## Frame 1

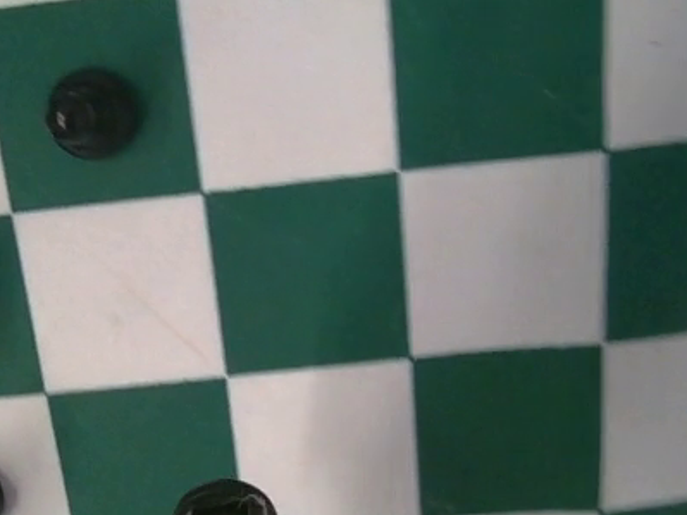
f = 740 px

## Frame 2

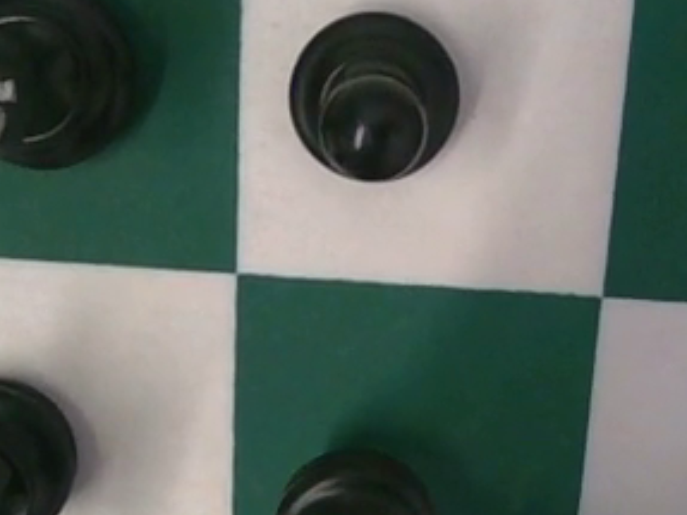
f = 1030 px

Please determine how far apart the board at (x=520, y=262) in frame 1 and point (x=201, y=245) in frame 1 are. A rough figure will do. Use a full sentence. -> In the real scene, the board at (x=520, y=262) in frame 1 and point (x=201, y=245) in frame 1 are separated by 61 millimetres, point to point.
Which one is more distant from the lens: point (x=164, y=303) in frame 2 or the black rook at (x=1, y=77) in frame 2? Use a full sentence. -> Looking at point (x=164, y=303) in frame 2 and the black rook at (x=1, y=77) in frame 2, the one further back is point (x=164, y=303) in frame 2.
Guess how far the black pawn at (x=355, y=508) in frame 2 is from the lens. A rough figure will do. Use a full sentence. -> The range from the camera to the black pawn at (x=355, y=508) in frame 2 is 104 millimetres.
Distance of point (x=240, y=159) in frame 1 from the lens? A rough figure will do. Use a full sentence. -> The camera depth at point (x=240, y=159) in frame 1 is 139 millimetres.
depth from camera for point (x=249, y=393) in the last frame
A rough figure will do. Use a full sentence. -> Seen from the camera, point (x=249, y=393) in the last frame lies at a depth of 108 millimetres.
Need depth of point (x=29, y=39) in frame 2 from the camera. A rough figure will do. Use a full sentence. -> The distance from the camera to point (x=29, y=39) in frame 2 is 86 millimetres.
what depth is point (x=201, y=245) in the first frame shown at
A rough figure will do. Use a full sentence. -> The estimated depth of point (x=201, y=245) in the first frame shown from the camera is 141 millimetres.
